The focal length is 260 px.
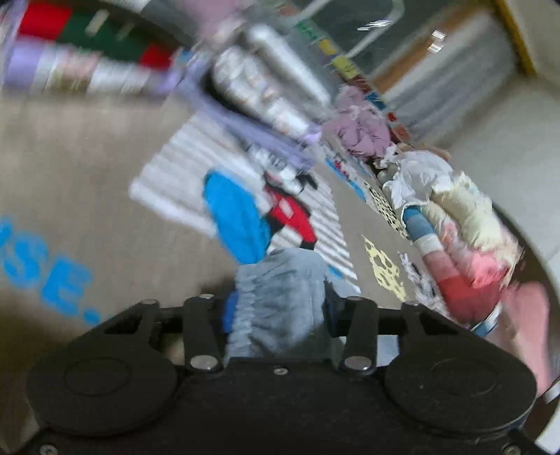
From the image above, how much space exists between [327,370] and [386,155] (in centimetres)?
160.8

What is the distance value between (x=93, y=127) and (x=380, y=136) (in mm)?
1553

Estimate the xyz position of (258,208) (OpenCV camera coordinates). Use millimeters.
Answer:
(-26, -19, 293)

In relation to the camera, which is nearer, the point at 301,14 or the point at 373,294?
the point at 373,294

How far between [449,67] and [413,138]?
66.6 centimetres

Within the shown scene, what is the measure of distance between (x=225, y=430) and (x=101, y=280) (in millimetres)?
119

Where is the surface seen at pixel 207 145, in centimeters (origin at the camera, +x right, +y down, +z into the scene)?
(-9.0, -9.6, 29.6)

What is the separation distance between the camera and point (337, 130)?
4.406 feet

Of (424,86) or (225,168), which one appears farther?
(424,86)

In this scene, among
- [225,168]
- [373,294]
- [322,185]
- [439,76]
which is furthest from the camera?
[439,76]

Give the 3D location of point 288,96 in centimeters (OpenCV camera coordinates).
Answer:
(1.1, -21.3, 39.5)

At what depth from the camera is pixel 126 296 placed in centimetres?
12.5

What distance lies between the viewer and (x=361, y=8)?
3.825 ft

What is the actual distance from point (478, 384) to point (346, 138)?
4.685 feet

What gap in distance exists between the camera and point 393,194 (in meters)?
1.159

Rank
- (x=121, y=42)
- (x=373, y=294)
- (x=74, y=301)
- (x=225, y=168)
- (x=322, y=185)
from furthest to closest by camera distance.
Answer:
(x=322, y=185) → (x=373, y=294) → (x=225, y=168) → (x=121, y=42) → (x=74, y=301)

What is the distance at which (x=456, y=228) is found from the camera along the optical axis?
2.864 ft

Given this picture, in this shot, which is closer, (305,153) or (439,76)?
(305,153)

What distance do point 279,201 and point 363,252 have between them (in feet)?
0.725

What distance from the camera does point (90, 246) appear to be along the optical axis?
0.403 ft

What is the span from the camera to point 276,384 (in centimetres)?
5.3

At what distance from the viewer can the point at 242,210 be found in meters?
0.266

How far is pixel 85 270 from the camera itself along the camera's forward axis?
0.113 meters
